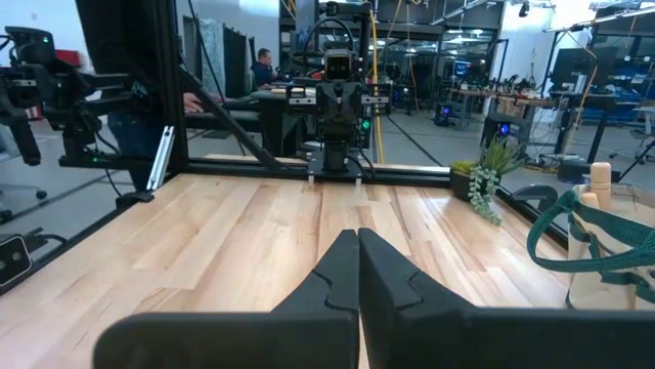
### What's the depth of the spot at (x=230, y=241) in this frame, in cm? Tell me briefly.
The estimated depth of the spot at (x=230, y=241) from the camera is 48.7 cm.

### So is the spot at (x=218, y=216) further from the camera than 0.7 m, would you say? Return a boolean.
False

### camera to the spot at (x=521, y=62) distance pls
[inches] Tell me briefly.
The spot at (x=521, y=62) is at a depth of 205.4 in.

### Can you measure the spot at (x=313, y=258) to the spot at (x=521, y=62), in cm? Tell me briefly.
The spot at (x=521, y=62) lies at a distance from the spot at (x=313, y=258) of about 607.8 cm.

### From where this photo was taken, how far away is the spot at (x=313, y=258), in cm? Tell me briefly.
The spot at (x=313, y=258) appears at a camera distance of 45.4 cm.

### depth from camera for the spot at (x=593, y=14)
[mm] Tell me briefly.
The distance between the lens and the spot at (x=593, y=14) is 4732 mm.

